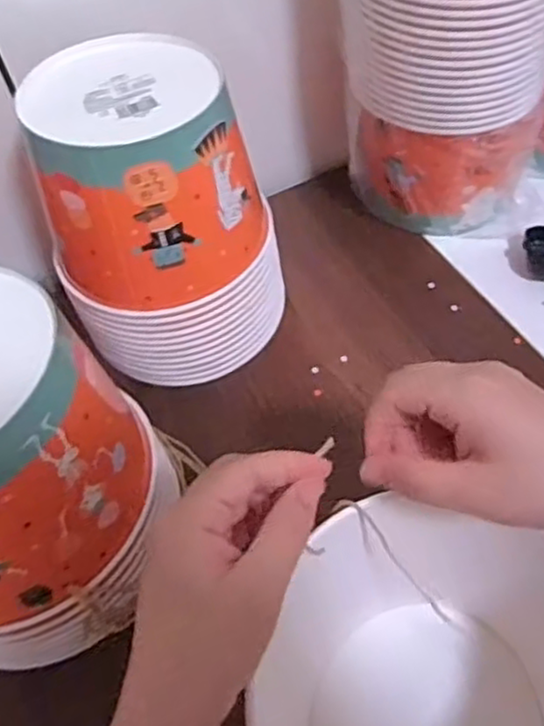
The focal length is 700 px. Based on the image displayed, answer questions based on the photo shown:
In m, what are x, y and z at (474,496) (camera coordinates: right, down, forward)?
(0.083, 0.053, 0.285)

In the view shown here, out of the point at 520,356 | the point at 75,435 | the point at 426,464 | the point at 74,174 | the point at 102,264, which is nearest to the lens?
the point at 426,464

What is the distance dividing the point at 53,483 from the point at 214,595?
11.8cm

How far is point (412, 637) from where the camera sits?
0.439 m

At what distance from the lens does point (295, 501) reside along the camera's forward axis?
0.305 metres

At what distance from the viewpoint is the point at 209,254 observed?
0.482 metres

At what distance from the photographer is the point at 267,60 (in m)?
0.667

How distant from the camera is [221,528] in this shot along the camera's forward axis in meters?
0.297

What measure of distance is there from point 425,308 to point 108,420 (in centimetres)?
29.5

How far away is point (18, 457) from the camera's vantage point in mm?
344

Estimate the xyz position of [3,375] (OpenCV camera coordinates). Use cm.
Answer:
(-12.5, 0.3, 35.3)

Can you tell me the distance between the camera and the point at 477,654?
0.431 m

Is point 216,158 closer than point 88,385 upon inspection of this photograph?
No

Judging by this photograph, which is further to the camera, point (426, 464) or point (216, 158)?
point (216, 158)

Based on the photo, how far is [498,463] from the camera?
28.1 cm

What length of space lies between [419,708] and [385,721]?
0.021m

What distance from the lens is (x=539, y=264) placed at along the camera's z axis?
0.589 meters

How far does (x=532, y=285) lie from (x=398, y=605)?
0.298 metres

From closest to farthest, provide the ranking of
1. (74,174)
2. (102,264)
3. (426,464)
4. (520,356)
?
(426,464), (74,174), (102,264), (520,356)

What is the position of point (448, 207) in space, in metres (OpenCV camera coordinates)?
(0.156, -0.138, 0.590)

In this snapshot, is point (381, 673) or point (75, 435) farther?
point (381, 673)

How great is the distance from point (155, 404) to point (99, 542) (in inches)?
6.75

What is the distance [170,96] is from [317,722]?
1.262ft
